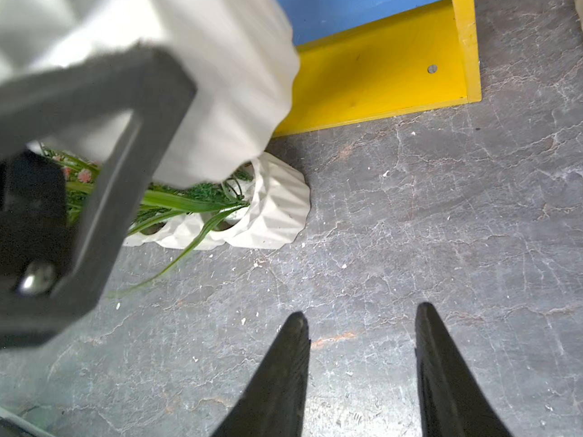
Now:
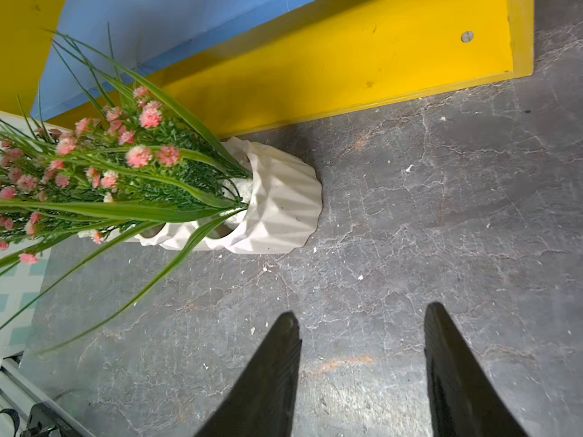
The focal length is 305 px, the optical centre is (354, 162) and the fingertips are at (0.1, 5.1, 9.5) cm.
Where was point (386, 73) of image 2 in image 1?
[367, 95]
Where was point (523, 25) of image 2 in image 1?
[471, 64]
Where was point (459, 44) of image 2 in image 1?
[426, 74]
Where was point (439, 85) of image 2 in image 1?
[410, 106]
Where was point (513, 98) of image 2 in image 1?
[467, 118]
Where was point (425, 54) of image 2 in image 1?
[399, 81]
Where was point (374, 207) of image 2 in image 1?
[356, 206]
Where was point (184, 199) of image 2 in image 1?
[201, 191]
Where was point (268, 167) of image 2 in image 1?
[267, 170]
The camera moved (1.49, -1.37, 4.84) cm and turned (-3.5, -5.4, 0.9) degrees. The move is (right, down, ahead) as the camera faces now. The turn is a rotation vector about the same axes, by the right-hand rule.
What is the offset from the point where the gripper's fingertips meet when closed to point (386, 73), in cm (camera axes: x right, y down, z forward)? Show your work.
In image 1: (367, 95)
Lens distortion: small
Corrected for the turn = (367, 95) rotated by (3.5, 5.4, -0.9) degrees = (395, 74)
Shift in x = 395 - 386 = 9 px, too small to triangulate
Estimated depth ≈ 27.7 cm
Right of the camera ≈ 2.9 cm
Down from the camera ≈ -7.6 cm
Offset = (right, down, depth) - fingertips = (2.9, -7.6, 27.7) - (0.1, 5.1, 9.5) = (2.8, -12.7, 18.2) cm
Would closing now pinch that exact spot? no
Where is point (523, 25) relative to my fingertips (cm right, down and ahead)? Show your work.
In image 1: (471, 64)
Lens distortion: small
Corrected for the turn = (471, 64) rotated by (3.5, 5.4, -0.9) degrees = (507, 36)
Shift in x = 507 - 523 = -16 px
Pixels from centre = 507 - 354 = 153 px
Depth = (focal length · move right - pixels from centre · move ahead) / shift = (305 · 1.49 - 153 · 4.84) / (-16) = (454.45 - 740.52) / (-16) = -286.07 / (-16) = 17.9 cm
Right of the camera ≈ 9.9 cm
Down from the camera ≈ -7.5 cm
Offset = (right, down, depth) - fingertips = (9.9, -7.5, 17.9) - (0.1, 5.1, 9.5) = (9.8, -12.6, 8.4) cm
Would closing now pinch that exact spot? no
